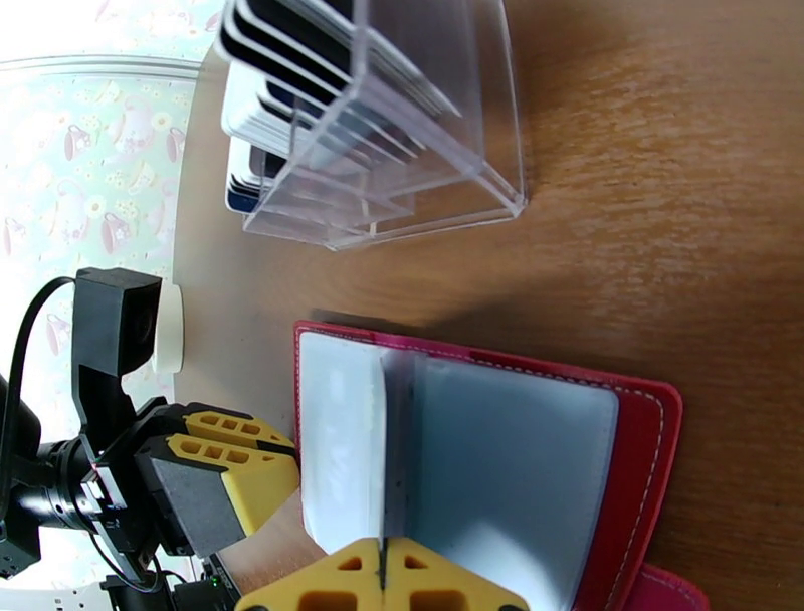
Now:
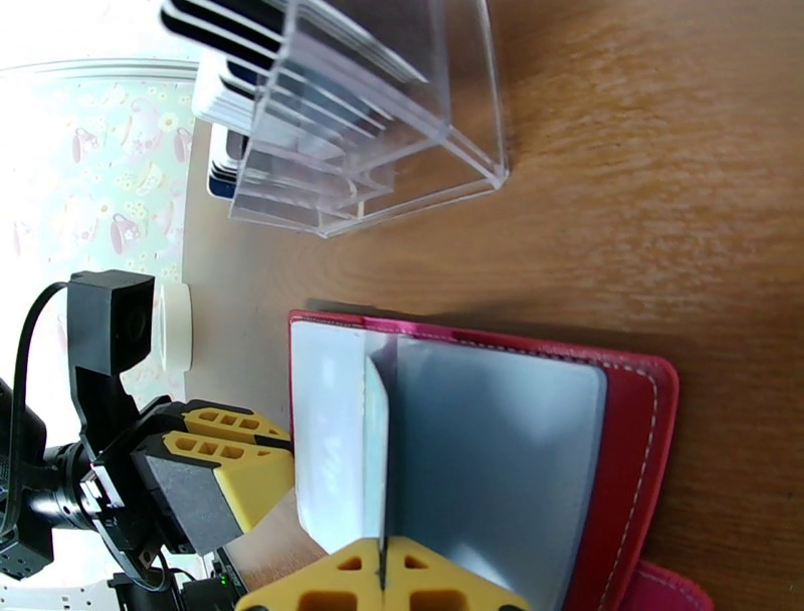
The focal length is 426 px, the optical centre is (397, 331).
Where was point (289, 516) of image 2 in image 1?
[288, 519]
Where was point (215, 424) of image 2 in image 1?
[217, 428]
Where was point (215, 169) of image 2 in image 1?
[235, 183]
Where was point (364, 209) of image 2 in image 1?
[377, 226]
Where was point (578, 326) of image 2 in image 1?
[590, 351]
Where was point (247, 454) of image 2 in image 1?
[252, 459]
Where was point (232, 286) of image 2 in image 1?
[229, 291]
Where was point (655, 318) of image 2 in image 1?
[662, 347]
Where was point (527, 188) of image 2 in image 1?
[544, 218]
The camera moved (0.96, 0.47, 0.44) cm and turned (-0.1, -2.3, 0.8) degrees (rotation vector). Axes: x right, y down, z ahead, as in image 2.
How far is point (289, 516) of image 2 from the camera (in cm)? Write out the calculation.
Same point in image 1: (288, 519)
Lens distortion: too large to triangulate
Estimated depth ≈ 22.5 cm
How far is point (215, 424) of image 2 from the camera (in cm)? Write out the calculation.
Same point in image 1: (217, 428)
Lens distortion: too large to triangulate
Estimated depth ≈ 18.5 cm
